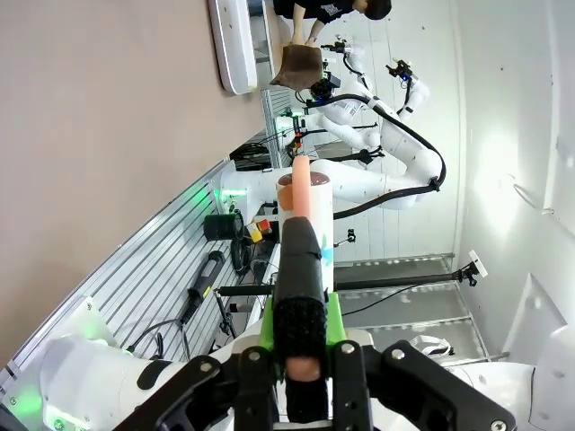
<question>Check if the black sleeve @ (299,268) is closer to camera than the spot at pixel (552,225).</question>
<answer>yes</answer>
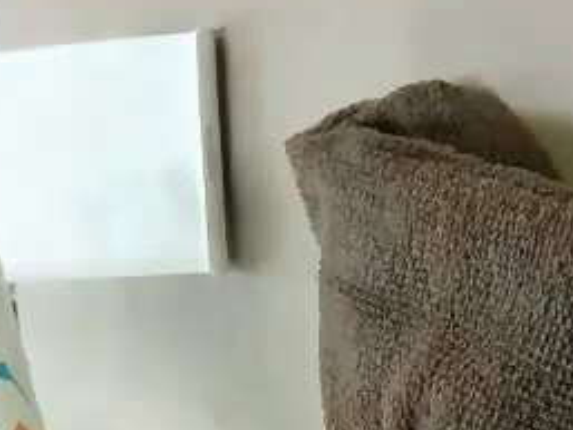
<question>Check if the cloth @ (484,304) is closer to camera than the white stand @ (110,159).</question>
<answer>yes</answer>
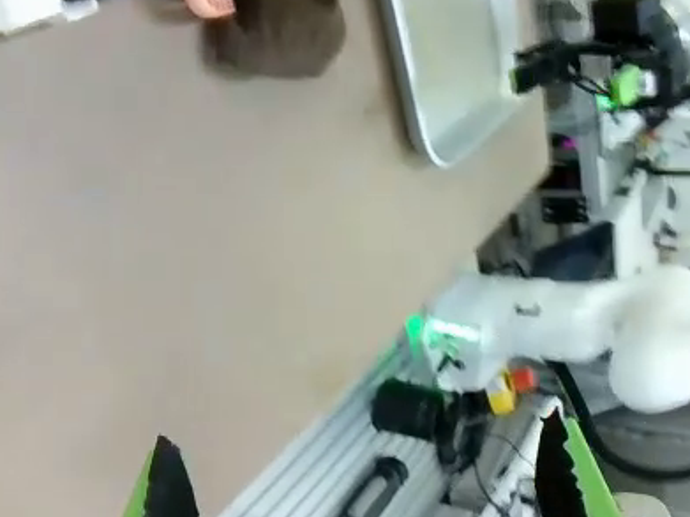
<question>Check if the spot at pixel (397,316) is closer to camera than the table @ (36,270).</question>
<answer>no</answer>
